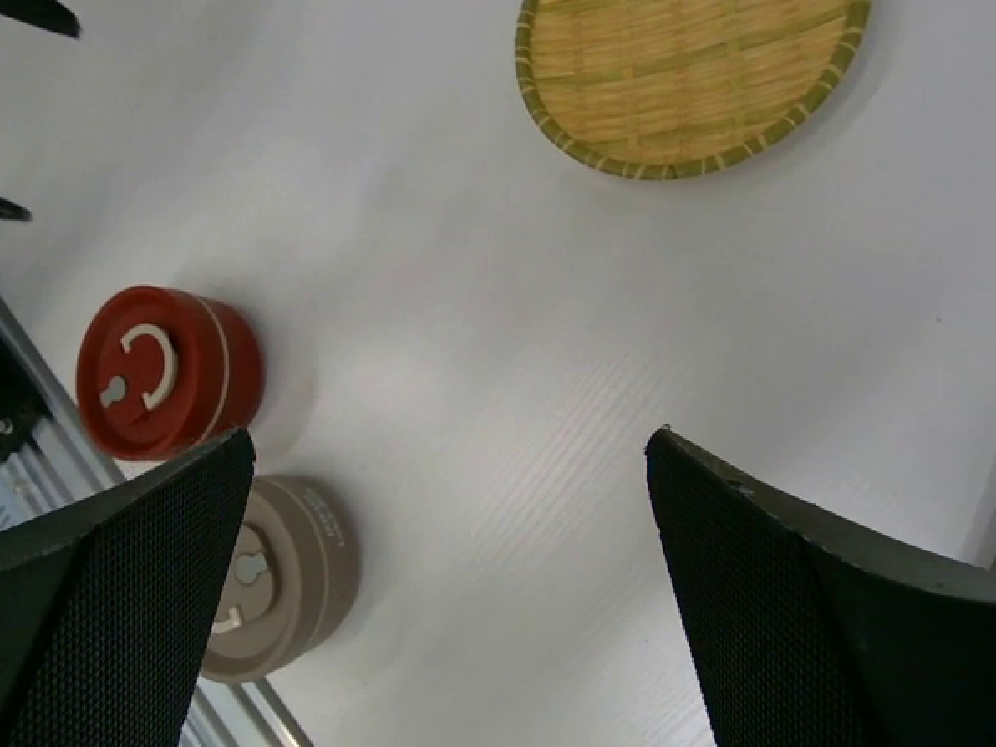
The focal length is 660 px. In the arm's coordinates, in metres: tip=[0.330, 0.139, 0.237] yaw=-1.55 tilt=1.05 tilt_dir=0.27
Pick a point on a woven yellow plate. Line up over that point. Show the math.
Woven yellow plate: pixel (670, 60)
Going straight down, the gripper lands at: (608, 437)
Offset right in the picture ≈ 0.040 m
Offset up in the picture ≈ 0.202 m
Picture right, in the arm's axes = (cos(yaw), sin(yaw)) = (cos(-1.55), sin(-1.55)) = (0.021, -1.000)
Picture up, in the arm's axes = (-sin(yaw), cos(yaw)) = (1.000, 0.021)
Move = offset right * picture right + offset up * picture up = 0.040 * (0.021, -1.000) + 0.202 * (1.000, 0.021) = (0.203, -0.036) m
Target = tip + move = (0.330, 0.139) + (0.203, -0.036) = (0.533, 0.103) m
Length of the move = sqrt(0.203^2 + (-0.036)^2) = 0.206 m
Lined up before the move (within 0.02 m)? 0.206 >= 0.02, so no
